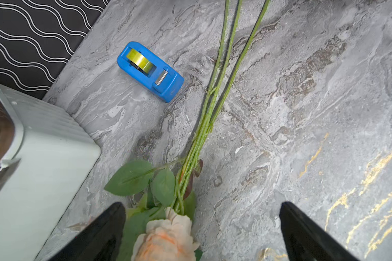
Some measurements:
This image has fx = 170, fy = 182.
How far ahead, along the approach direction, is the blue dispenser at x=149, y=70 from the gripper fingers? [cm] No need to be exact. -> 21 cm
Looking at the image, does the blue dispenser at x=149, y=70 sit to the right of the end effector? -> no
